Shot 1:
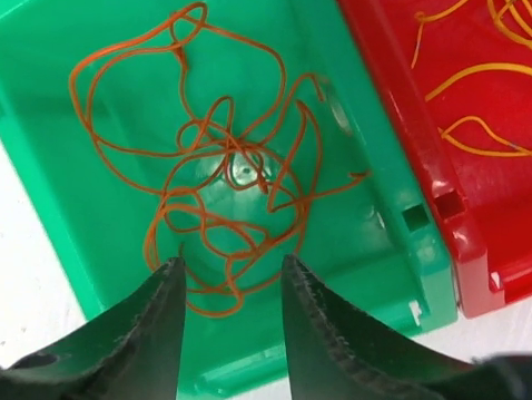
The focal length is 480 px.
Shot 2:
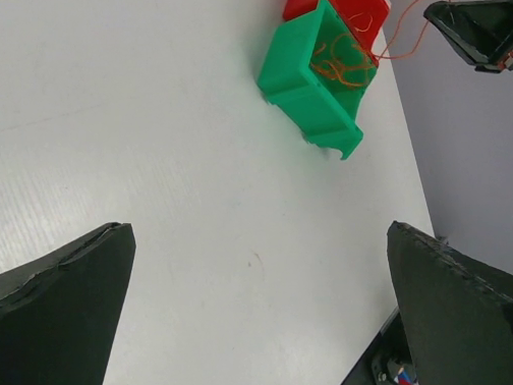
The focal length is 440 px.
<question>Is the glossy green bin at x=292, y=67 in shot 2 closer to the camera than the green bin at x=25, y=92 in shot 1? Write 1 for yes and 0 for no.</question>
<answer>0</answer>
